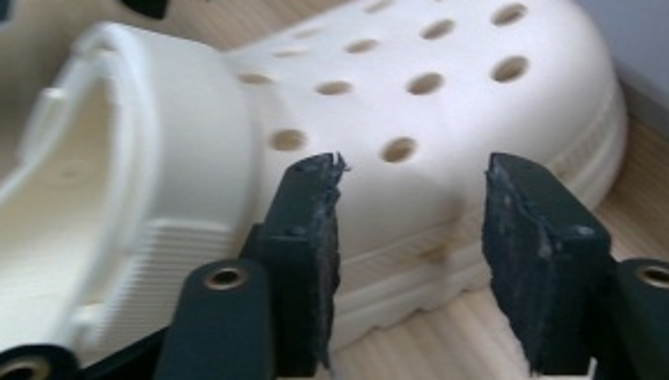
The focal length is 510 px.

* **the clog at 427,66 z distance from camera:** 13.2 cm
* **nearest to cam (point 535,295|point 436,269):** Point 535,295
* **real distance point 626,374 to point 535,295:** 1.7 cm
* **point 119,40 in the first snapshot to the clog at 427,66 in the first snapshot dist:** 7.4 cm
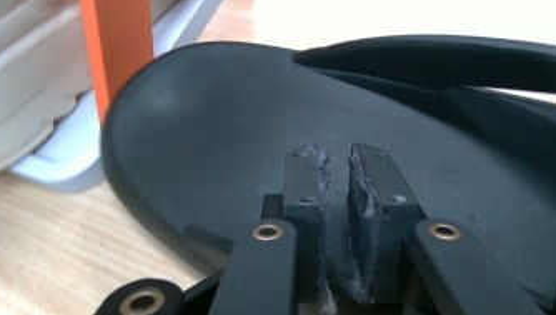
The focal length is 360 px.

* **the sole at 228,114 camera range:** 12.4 cm
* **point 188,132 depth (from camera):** 12.5 cm
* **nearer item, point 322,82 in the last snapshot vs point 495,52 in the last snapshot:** Point 495,52 in the last snapshot
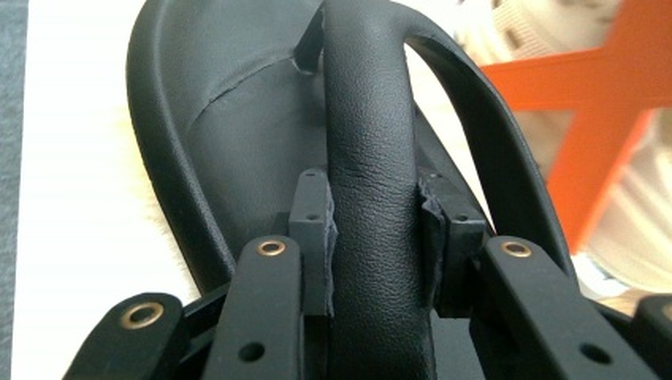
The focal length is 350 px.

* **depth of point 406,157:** 9.9 cm
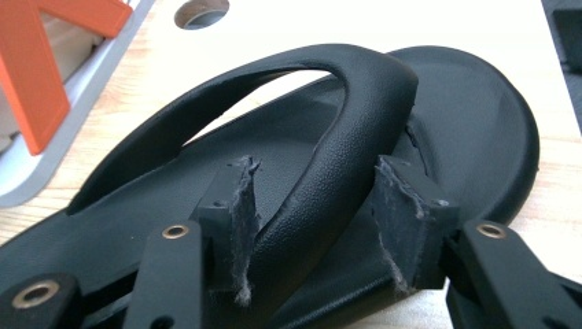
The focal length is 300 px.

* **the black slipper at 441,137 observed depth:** 15.3 cm
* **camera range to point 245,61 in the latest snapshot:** 21.5 cm
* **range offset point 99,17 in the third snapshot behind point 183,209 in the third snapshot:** 9.1 cm
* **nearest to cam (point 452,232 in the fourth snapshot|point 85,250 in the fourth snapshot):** Point 452,232 in the fourth snapshot
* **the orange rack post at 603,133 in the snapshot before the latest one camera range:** 17.8 cm
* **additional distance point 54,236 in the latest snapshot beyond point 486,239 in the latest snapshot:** 10.0 cm
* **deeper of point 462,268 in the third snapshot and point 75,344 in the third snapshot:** Point 75,344 in the third snapshot
